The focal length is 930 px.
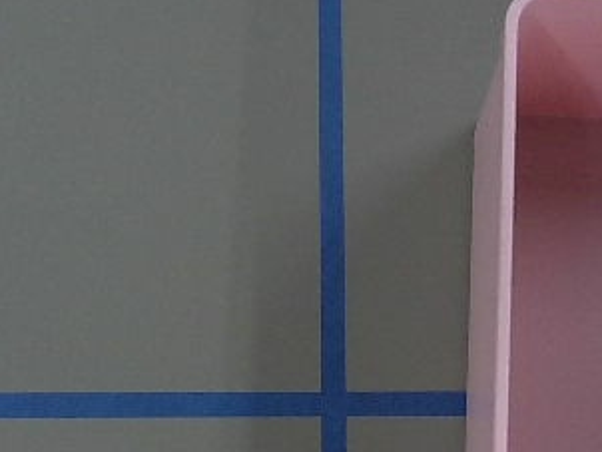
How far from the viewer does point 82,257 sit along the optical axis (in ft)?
1.247

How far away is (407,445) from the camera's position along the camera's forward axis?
1.200ft

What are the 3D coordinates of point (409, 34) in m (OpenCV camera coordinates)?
(0.046, -0.082, 0.398)

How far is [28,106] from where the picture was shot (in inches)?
15.45

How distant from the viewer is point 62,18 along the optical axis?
0.400 m

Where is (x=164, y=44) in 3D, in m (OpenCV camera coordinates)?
(-0.058, -0.077, 0.398)

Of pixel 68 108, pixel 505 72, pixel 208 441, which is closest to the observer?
pixel 505 72

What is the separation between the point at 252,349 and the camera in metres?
0.373

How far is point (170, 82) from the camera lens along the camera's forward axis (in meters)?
0.394

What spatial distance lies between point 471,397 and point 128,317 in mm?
140

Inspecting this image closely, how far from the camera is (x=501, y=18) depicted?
400 mm

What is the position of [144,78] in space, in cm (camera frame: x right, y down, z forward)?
(-6.6, -6.2, 39.5)

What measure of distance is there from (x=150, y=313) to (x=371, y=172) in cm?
10.8

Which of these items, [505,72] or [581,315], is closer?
[505,72]

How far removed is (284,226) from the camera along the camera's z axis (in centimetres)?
38.3

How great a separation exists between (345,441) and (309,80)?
0.151 metres

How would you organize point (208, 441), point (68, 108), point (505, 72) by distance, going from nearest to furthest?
1. point (505, 72)
2. point (208, 441)
3. point (68, 108)

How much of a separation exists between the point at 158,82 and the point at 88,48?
0.110ft

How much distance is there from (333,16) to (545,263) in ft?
0.451

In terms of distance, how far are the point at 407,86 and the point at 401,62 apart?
11 millimetres

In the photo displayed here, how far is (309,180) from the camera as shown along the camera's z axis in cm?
38.6
